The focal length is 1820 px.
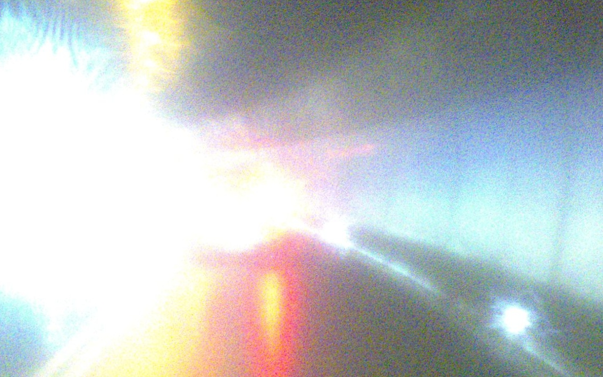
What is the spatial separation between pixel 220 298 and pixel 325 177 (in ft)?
8.80

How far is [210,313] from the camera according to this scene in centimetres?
3071

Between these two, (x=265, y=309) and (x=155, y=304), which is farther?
(x=265, y=309)

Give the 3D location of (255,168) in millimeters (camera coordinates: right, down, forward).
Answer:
(-778, -334, 30827)

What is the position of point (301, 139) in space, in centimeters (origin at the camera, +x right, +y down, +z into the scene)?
(0, -82, 3076)

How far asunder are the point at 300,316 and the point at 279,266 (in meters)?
0.91

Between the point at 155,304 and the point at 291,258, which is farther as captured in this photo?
the point at 291,258

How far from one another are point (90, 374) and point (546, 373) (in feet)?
11.3

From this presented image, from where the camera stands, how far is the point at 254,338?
30.7 metres

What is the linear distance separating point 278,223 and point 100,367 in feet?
55.9

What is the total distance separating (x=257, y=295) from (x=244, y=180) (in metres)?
1.95

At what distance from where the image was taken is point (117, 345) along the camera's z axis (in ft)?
52.5

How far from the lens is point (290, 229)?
101 feet

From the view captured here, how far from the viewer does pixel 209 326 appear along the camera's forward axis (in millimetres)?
30704

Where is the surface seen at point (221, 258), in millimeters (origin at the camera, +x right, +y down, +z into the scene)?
(-1349, 1164, 30714)

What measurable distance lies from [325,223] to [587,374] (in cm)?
1778

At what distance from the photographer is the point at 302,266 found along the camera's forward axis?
30.7 m

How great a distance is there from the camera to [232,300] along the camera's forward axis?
101 ft

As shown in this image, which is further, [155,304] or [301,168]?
[301,168]

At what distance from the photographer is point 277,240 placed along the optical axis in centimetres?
3081

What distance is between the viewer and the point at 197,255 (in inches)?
1209
